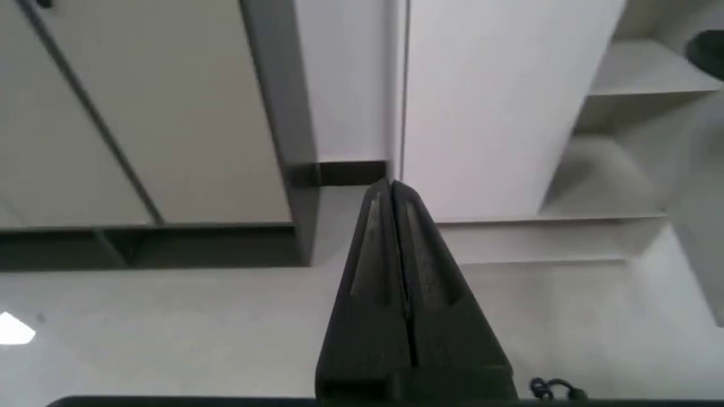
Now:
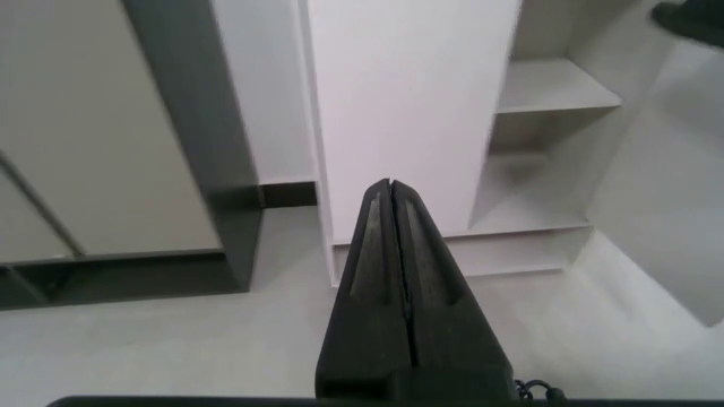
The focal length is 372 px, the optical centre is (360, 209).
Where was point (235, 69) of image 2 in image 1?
[306, 45]
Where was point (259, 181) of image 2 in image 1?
[319, 159]
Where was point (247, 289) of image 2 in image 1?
[308, 264]
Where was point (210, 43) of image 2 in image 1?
[287, 19]
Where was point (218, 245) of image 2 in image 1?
[290, 219]
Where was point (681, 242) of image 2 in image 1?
out of view
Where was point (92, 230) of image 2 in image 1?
[174, 200]
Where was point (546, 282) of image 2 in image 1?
[610, 271]
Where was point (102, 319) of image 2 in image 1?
[175, 284]
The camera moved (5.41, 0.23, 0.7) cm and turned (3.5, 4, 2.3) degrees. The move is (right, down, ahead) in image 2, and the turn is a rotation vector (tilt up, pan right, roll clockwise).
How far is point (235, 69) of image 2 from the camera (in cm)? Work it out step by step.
Same point in image 1: (306, 45)
Lens distortion: small
Without the rotation = (306, 45) rotated by (-3.5, -4, -2.3) degrees = (275, 72)
Shift in x = 275 − 235 = 40 px
Pixels from centre = 275 − 360 = -85 px
Depth = (focal length × move right − pixels from centre × move ahead) / shift = (372 × 5.41 − (-85) × 0.7) / 40 = (2012.52 − (-59.5)) / 40 = 2072.02 / 40 = 51.8 cm
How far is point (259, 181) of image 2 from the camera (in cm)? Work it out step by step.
Same point in image 1: (319, 159)
Lens distortion: small
Without the rotation = (319, 159) rotated by (-3.5, -4, -2.3) degrees = (291, 184)
Shift in x = 291 − 259 = 32 px
Pixels from centre = 291 − 360 = -69 px
Depth = (focal length × move right − pixels from centre × move ahead) / shift = (372 × 5.41 − (-69) × 0.7) / 32 = (2012.52 − (-48.3)) / 32 = 2060.82 / 32 = 64.4 cm
